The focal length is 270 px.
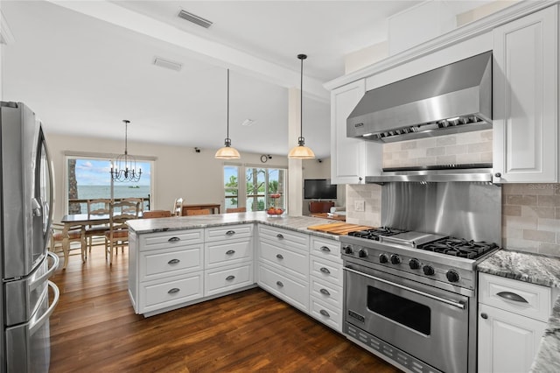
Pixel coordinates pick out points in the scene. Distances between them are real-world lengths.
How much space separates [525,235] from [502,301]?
2.16 ft

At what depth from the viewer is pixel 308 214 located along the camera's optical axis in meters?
9.86

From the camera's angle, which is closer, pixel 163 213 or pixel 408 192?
pixel 408 192

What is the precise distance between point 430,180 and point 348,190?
42.4 inches

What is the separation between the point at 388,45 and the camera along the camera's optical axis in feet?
8.43

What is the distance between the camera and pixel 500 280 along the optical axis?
4.83 ft

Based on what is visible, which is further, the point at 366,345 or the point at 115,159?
the point at 115,159

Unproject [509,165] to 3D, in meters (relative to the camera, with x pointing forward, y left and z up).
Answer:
(1.69, -1.42, 0.13)

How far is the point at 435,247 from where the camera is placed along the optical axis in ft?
5.91

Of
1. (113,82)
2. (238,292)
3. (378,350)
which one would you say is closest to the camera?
(378,350)

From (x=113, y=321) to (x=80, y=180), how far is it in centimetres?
472

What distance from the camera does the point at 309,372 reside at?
1900 mm

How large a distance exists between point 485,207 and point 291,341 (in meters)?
1.82

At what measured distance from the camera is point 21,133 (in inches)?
55.1

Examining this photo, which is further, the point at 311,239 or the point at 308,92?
the point at 308,92

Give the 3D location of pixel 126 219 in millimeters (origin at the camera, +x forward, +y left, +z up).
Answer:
(4695, 2645, -565)

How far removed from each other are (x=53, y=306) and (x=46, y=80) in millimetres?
3450

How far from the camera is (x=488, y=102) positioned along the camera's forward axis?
1.71 meters

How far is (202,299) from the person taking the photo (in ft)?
9.89

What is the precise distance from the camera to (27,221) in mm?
1424

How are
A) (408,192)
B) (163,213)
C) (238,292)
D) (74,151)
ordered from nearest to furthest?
(408,192), (238,292), (163,213), (74,151)

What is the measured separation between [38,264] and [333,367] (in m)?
2.01

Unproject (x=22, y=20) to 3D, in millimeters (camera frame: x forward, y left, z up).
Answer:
(2547, 2408, 1549)
